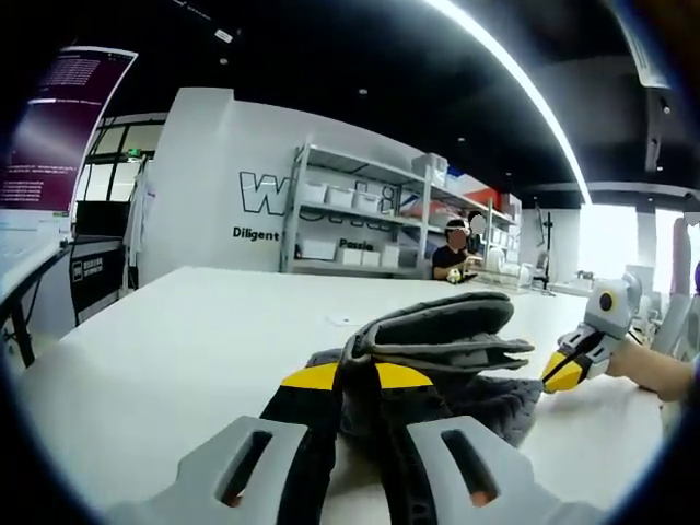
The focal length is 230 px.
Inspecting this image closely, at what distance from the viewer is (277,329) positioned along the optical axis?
367 millimetres

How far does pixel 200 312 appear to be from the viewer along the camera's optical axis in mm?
363

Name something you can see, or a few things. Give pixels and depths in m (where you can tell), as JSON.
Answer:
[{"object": "seated person", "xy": [451, 260]}, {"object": "towel", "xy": [443, 338], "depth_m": 0.144}]

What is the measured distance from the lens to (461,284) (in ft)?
4.239

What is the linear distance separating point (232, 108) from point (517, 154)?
4.357 meters

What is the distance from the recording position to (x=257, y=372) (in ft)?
0.745

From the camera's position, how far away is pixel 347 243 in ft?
9.782

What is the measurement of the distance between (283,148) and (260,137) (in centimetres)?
32.8

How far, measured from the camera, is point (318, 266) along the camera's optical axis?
7.527 ft

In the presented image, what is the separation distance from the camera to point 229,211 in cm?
230.1

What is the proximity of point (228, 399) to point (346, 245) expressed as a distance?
111.56 inches

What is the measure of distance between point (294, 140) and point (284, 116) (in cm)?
37.4

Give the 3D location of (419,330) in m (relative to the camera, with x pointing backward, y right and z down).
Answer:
(-0.143, 0.043, 0.045)

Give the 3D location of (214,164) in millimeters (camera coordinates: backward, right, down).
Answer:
(-2082, -1548, -1082)

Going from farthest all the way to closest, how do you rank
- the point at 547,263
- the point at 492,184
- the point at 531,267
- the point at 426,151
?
the point at 492,184, the point at 426,151, the point at 547,263, the point at 531,267

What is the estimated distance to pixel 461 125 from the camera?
2549 mm

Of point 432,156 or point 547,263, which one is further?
point 432,156

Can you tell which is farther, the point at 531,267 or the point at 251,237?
the point at 251,237
